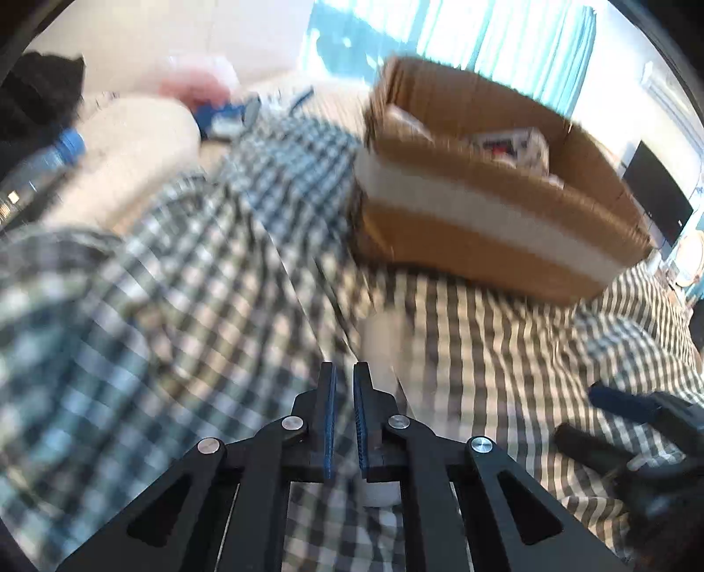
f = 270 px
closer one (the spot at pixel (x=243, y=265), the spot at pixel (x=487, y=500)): The spot at pixel (x=487, y=500)
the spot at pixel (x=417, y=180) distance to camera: 14 cm
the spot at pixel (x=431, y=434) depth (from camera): 7 cm
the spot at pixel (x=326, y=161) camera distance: 29 cm
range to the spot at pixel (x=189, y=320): 14 cm
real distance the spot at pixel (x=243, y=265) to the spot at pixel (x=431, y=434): 16 cm
